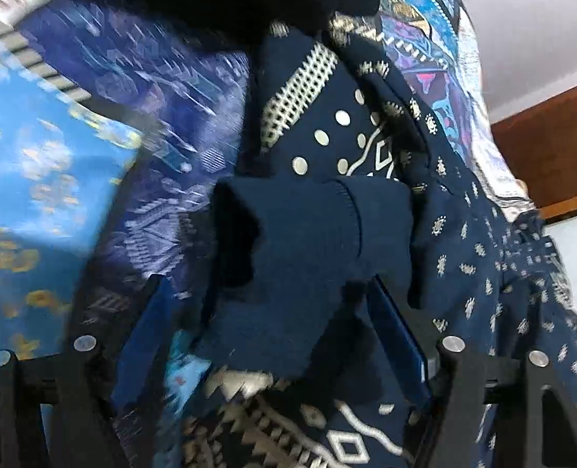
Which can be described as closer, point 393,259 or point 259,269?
point 259,269

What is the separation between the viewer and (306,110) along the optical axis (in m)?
0.140

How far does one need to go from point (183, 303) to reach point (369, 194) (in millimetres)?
92

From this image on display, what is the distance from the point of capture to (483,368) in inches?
2.57

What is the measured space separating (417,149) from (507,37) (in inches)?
73.76

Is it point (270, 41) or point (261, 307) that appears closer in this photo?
point (261, 307)

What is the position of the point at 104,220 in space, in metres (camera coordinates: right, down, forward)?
(-0.071, -0.004, 0.110)

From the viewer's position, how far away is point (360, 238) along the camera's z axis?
128 millimetres

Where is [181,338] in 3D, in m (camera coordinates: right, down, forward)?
(-0.041, 0.042, 0.117)

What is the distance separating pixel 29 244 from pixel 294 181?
0.344ft

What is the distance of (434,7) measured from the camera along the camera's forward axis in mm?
437

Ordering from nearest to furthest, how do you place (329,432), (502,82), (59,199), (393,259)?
(59,199) → (329,432) → (393,259) → (502,82)

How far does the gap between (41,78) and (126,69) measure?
1.59 inches

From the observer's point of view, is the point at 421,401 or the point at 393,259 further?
the point at 393,259

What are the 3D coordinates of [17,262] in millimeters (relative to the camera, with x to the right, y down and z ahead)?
(-95, 13, 83)

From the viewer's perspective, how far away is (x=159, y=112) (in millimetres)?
125

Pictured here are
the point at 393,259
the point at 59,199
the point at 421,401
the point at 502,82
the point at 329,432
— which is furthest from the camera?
the point at 502,82

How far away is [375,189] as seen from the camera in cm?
14.2

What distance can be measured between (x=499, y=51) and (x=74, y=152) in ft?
6.832

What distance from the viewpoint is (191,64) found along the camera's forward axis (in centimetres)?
13.5

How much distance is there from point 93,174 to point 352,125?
123 mm

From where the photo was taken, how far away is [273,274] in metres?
0.109

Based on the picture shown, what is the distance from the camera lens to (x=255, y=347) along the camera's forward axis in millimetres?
108
